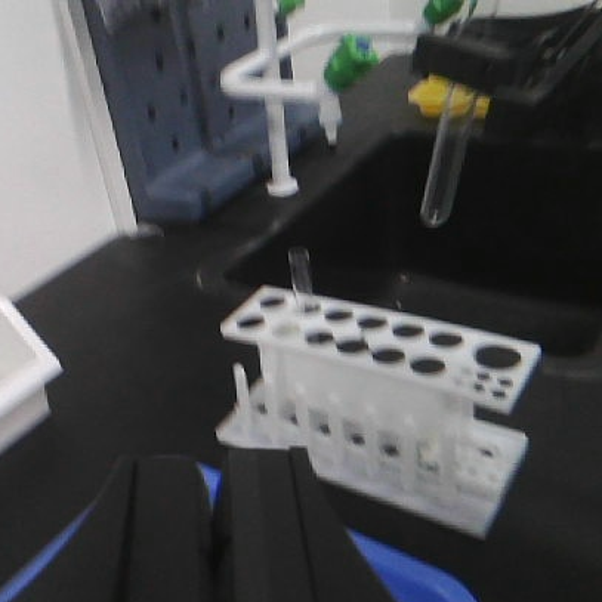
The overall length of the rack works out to 7.9 inches.
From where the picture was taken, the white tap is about 31.6 inches away.
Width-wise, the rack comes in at 5.4 inches.
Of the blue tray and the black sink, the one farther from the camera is the black sink.
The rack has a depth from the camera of 20.5 inches.
